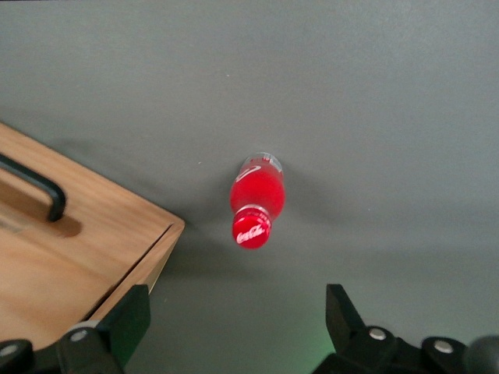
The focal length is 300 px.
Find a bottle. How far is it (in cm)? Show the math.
Position in the image: (257, 191)
Endpoints: (230, 201), (284, 201)
Size in the image = 284 - 230 = 54 px
Actual size ≈ 5.0 cm
Distance = focal length · actual size / size in the image = 300 · 5.0 / 54 = 27.8 cm
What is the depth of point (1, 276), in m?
0.201
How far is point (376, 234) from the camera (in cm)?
40.6
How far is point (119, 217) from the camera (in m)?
0.332
